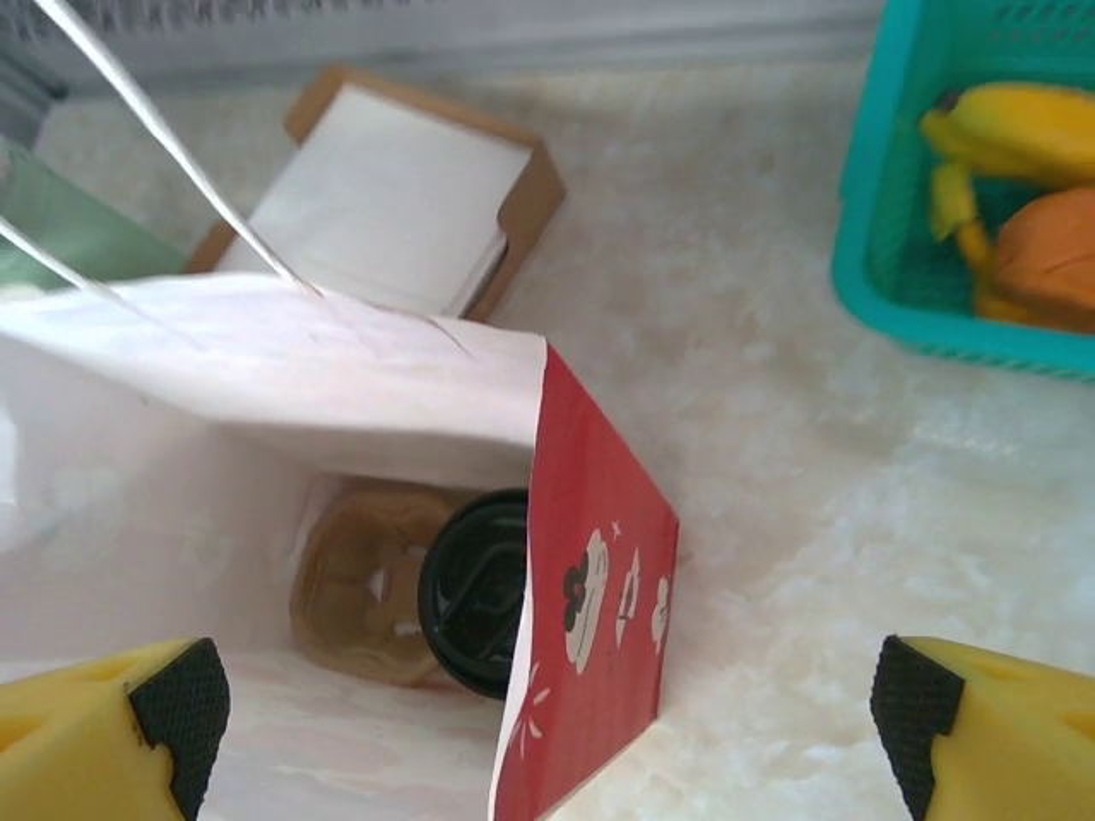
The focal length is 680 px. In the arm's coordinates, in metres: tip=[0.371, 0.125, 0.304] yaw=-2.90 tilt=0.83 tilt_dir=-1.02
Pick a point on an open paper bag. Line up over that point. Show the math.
Open paper bag: pixel (591, 565)
Going straight down, the gripper lands at: (722, 649)
Offset right in the image ≈ -0.019 m
Offset up in the image ≈ 0.025 m
Image right, in the arm's axes = (cos(yaw), sin(yaw)) = (cos(-2.90), sin(-2.90)) = (-0.971, -0.239)
Image up, in the arm's axes = (-sin(yaw), cos(yaw)) = (0.239, -0.971)
Move = offset right * image right + offset up * image up = -0.019 * (-0.971, -0.239) + 0.025 * (0.239, -0.971) = (0.024, -0.020) m
New position = tip + move = (0.371, 0.125) + (0.024, -0.020) = (0.395, 0.105) m
Length of the move = sqrt(0.024^2 + (-0.020)^2) = 0.031 m
Lined up already (within 0.02 m)? 0.031 >= 0.02, so no
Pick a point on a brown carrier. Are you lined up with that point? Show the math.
Brown carrier: pixel (360, 584)
Going straight down, the gripper lands at: (722, 649)
Offset right in the image ≈ -0.215 m
Offset up in the image ≈ 0.040 m
Image right, in the arm's axes = (cos(yaw), sin(yaw)) = (cos(-2.90), sin(-2.90)) = (-0.971, -0.239)
Image up, in the arm's axes = (-sin(yaw), cos(yaw)) = (0.239, -0.971)
Move = offset right * image right + offset up * image up = -0.215 * (-0.971, -0.239) + 0.040 * (0.239, -0.971) = (0.218, 0.013) m
New position = tip + move = (0.371, 0.125) + (0.218, 0.013) = (0.589, 0.138) m
Length of the move = sqrt(0.218^2 + 0.013^2) = 0.218 m
Lined up (within 0.02 m)? 0.218 >= 0.02, so no
